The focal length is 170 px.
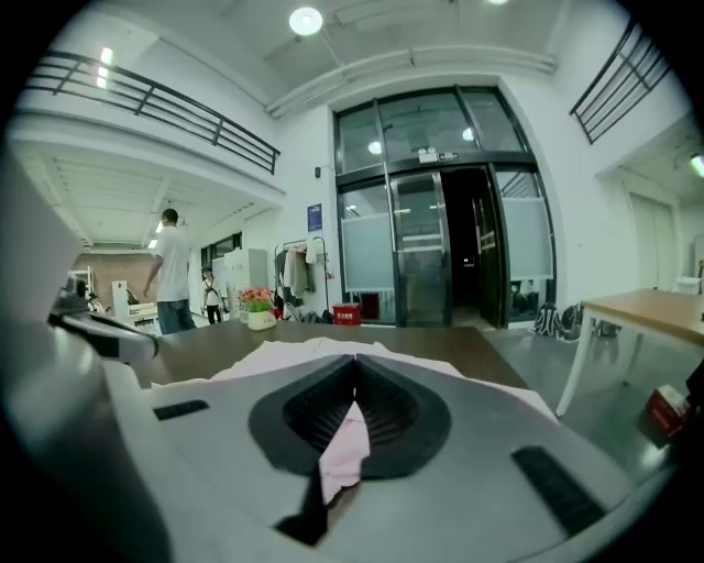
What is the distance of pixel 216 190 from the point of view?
1.900 meters

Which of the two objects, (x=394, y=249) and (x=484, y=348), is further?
(x=394, y=249)

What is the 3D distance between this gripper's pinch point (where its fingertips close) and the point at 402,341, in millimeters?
443

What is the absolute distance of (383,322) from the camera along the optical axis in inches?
105.08

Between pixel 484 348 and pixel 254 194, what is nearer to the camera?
pixel 484 348

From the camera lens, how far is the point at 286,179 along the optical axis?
2.879m

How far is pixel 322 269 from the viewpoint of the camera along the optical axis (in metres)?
2.645

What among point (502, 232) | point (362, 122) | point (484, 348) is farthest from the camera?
point (362, 122)

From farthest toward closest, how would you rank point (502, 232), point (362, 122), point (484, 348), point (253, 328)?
point (362, 122), point (502, 232), point (253, 328), point (484, 348)

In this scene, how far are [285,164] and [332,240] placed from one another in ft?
6.649

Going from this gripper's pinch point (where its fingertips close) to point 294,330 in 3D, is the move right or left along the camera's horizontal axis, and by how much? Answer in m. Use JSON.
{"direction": "left", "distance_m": 0.247}

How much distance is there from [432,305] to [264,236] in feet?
11.195

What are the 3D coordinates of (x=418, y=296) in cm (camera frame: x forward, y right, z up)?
(242.5, 97.7, -30.9)

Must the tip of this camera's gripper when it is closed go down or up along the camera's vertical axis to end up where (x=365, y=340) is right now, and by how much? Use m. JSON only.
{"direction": "down", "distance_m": 0.158}

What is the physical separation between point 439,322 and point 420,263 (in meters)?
0.956

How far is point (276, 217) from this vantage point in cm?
301.2

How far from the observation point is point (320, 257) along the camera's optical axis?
2.637m

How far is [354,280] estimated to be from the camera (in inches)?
112.13

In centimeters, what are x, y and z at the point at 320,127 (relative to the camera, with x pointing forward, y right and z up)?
(255.7, -66.1, 291.7)

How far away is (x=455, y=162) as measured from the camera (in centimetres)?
198.5

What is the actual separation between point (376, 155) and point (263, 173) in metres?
2.017

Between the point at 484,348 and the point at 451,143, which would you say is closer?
the point at 484,348

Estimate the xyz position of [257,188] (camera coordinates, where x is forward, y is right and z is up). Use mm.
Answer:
(2377, -1628, 1479)

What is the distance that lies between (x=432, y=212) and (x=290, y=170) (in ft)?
8.958

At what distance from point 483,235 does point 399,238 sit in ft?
4.800

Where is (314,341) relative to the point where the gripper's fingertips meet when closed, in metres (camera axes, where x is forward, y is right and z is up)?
(0.395, -0.122, -0.156)

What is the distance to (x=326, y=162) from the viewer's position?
8.375ft
